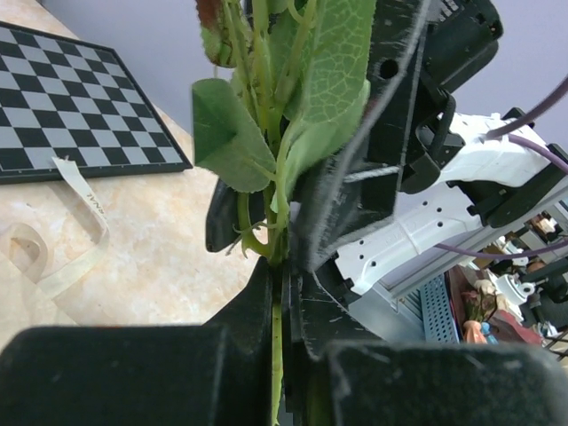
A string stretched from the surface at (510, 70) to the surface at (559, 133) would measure 15.2cm.
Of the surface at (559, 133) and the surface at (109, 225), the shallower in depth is the surface at (109, 225).
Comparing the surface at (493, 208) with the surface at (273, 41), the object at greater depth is the surface at (493, 208).
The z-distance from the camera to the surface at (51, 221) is 47.4cm.
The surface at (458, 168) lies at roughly 36.7cm from the camera.
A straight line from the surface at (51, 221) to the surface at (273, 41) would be 46.8cm long.
